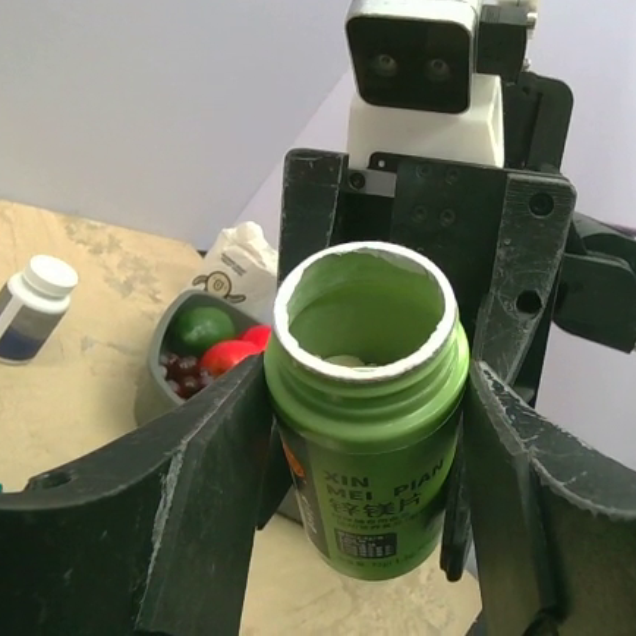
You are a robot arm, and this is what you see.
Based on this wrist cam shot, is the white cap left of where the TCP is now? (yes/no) yes
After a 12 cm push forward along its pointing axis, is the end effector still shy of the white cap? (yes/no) yes
